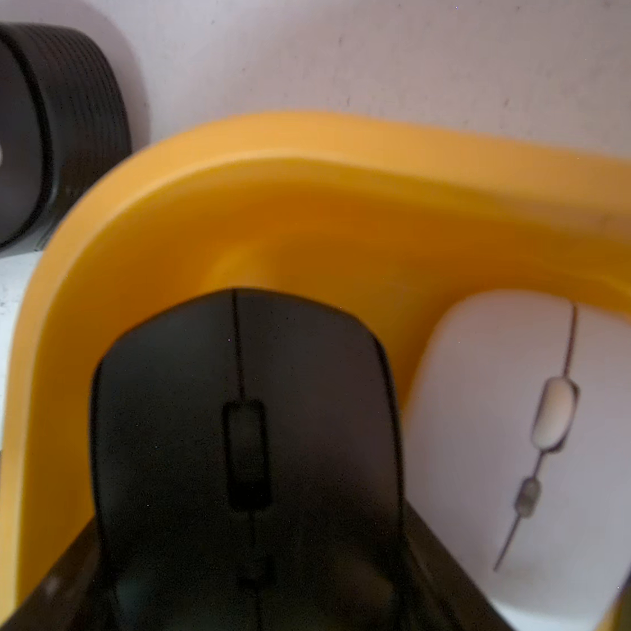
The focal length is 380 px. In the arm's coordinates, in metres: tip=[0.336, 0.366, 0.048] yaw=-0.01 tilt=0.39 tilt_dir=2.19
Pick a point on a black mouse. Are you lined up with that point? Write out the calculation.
Black mouse: pixel (208, 499)
Going straight down, the gripper lands at: (266, 521)
Offset right in the image: about -0.005 m
Offset up in the image: about 0.022 m
Image right, in the arm's axes = (cos(yaw), sin(yaw)) = (cos(-0.01), sin(-0.01)) = (1.000, -0.010)
Image up, in the arm's axes = (-sin(yaw), cos(yaw)) = (0.010, 1.000)
Move = offset right * image right + offset up * image up = -0.005 * (1.000, -0.010) + 0.022 * (0.010, 1.000) = (-0.005, 0.022) m
Target = tip + move = (0.336, 0.366) + (-0.005, 0.022) = (0.331, 0.388) m
Distance to move = sqrt((-0.005)^2 + 0.022^2) = 0.023 m
Lined up (within 0.02 m)? 0.023 >= 0.02, so no
